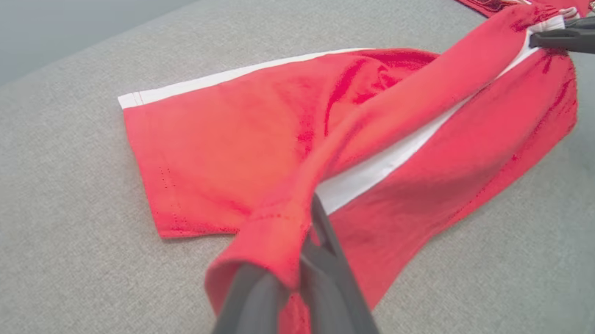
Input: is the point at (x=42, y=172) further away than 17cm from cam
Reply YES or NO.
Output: YES
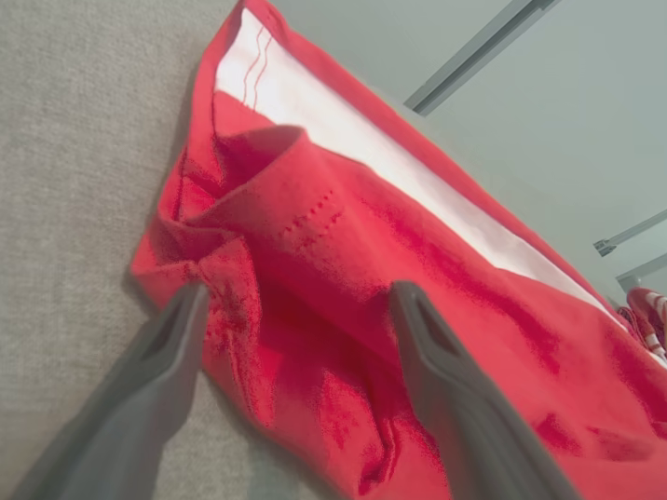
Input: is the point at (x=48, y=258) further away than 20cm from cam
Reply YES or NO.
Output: NO
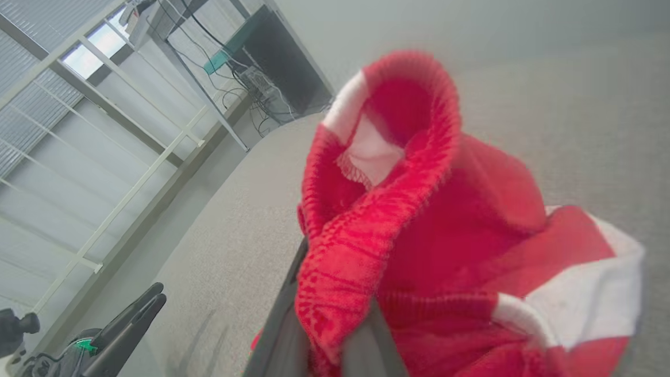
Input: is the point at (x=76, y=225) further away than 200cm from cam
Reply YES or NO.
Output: NO
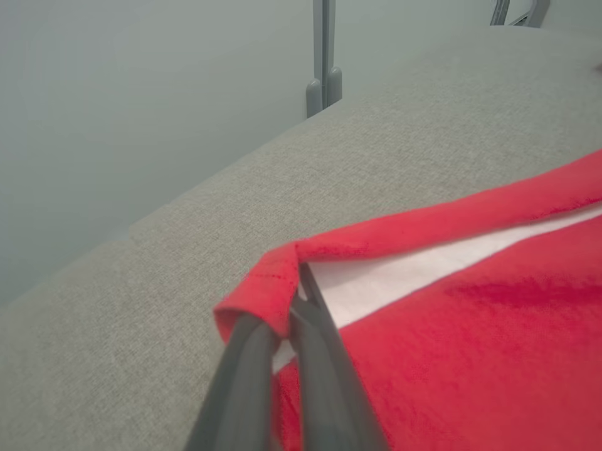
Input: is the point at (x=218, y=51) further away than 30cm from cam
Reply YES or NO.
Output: YES
